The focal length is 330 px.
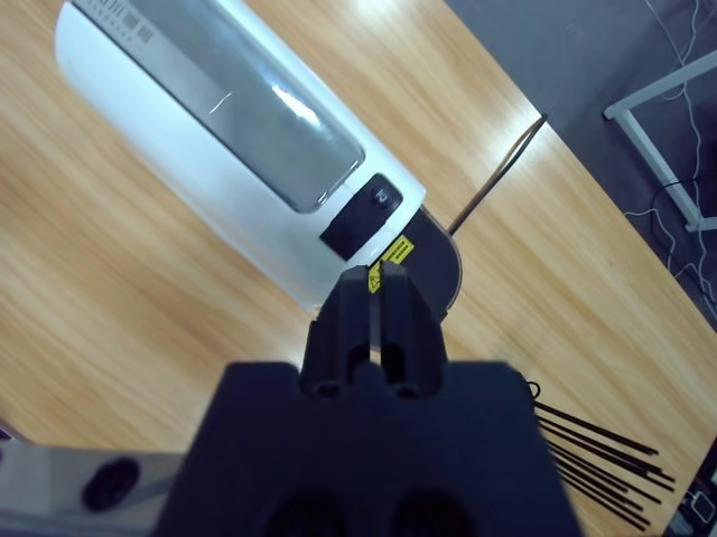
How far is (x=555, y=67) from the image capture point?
1.393m

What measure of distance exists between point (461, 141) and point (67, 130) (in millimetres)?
438

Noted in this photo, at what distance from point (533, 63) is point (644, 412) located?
143.4 cm

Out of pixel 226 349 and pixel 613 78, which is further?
pixel 613 78

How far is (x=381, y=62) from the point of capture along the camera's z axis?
410mm

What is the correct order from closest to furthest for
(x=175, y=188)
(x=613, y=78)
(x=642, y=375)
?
(x=175, y=188)
(x=642, y=375)
(x=613, y=78)

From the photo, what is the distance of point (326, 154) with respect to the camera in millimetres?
170

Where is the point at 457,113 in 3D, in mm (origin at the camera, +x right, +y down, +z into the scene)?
(118, -225, 436)

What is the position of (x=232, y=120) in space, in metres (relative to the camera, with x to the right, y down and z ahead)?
(-0.065, -0.079, 0.159)

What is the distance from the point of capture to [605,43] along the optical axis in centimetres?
147.1

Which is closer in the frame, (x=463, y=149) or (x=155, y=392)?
(x=155, y=392)

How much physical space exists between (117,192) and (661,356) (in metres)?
0.766

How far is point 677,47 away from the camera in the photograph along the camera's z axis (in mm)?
1601

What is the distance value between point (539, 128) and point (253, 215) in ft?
1.475

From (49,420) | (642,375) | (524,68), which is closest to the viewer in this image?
(49,420)

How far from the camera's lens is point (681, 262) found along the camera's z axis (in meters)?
1.559

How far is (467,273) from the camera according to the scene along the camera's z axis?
43.3cm

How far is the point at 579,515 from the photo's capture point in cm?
47.1

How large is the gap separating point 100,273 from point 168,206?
93 millimetres

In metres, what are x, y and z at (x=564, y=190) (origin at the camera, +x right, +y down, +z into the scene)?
(0.281, -0.135, 0.476)

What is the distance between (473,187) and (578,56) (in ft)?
5.025

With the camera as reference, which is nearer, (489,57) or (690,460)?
(489,57)

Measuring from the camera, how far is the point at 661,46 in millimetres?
1569
